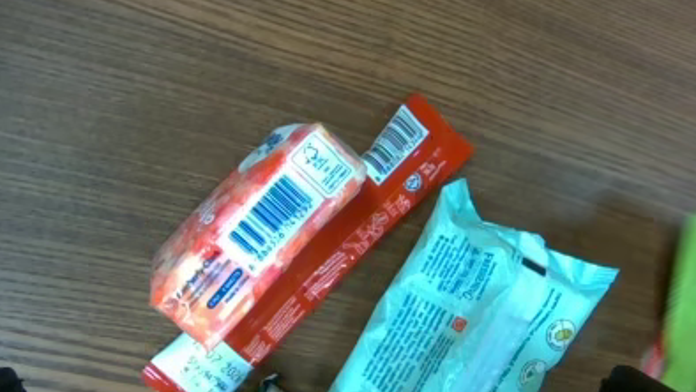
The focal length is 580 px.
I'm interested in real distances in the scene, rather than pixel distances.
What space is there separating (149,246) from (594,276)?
0.177m

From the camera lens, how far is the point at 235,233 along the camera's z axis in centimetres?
16.8

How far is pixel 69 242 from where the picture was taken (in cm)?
20.2

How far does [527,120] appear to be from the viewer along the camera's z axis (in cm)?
25.6

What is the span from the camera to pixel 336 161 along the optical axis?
0.174 m

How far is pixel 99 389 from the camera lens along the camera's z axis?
0.208 metres

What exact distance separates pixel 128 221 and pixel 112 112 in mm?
41

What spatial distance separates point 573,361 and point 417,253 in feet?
0.341

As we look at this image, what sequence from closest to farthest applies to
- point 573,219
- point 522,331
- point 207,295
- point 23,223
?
point 207,295, point 23,223, point 522,331, point 573,219

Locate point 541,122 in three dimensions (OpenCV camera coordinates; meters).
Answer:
(0.085, -0.032, 0.258)

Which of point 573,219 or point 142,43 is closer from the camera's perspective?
point 142,43

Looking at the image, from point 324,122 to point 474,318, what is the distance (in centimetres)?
9.5

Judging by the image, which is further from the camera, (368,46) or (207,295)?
(368,46)

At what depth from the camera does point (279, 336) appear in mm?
218

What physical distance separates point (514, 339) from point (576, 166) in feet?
0.298

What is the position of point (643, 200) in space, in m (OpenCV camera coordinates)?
(0.139, 0.002, 0.277)

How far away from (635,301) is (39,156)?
267mm

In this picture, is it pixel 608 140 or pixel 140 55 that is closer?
pixel 140 55

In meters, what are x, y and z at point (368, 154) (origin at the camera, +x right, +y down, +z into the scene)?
(0.008, -0.016, 0.227)

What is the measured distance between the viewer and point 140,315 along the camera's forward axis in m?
0.211

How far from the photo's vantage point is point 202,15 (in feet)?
0.695

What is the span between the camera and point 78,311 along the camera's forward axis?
0.204 metres

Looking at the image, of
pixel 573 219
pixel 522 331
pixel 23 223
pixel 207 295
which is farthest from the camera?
pixel 573 219
